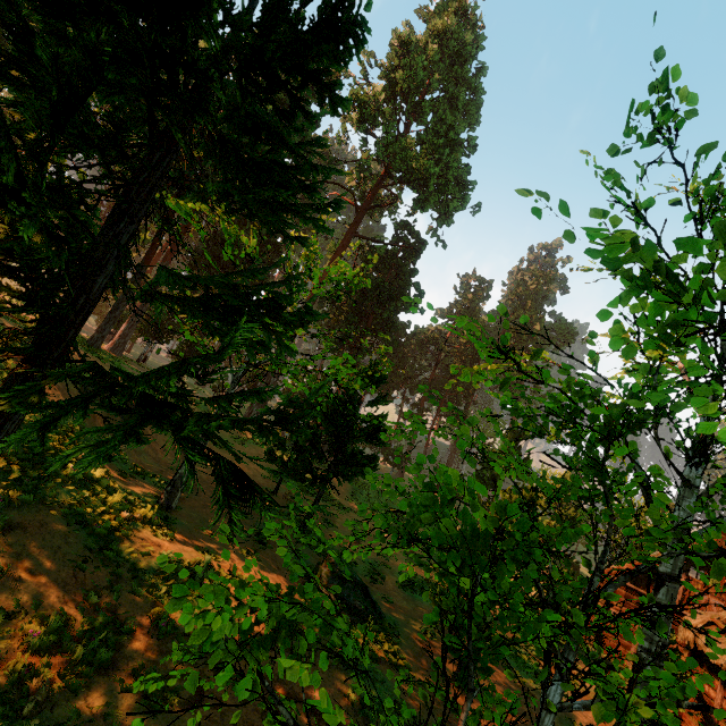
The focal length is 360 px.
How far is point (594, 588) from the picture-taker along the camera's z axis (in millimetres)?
4754

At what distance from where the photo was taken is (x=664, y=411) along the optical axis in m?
5.35

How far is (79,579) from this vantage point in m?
7.54

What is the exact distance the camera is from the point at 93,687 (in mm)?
5750

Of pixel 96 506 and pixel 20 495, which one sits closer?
pixel 20 495

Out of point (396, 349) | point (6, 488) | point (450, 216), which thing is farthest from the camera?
point (396, 349)

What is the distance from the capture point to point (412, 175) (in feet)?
118

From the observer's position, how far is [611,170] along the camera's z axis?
7770 millimetres

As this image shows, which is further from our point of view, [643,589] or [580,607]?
[643,589]

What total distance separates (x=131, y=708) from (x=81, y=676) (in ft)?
3.21

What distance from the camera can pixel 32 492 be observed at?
839cm

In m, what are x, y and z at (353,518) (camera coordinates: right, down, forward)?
(-0.64, 10.38, 24.16)

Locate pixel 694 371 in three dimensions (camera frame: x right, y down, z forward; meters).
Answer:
(2.90, 0.07, 3.17)

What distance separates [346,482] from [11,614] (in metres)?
26.9

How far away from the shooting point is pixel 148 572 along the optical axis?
28.4 feet

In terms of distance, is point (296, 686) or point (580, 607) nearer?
point (580, 607)

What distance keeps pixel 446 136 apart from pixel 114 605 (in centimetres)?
4091

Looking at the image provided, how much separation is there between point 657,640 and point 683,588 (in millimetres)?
17266

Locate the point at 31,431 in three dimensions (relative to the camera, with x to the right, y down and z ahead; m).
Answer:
(-3.03, 0.63, 3.31)

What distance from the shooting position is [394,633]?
12023 mm

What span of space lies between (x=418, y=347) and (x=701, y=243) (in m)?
55.3

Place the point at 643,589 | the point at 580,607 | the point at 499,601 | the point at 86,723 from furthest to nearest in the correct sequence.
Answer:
the point at 643,589, the point at 86,723, the point at 580,607, the point at 499,601

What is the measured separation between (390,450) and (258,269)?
150 ft
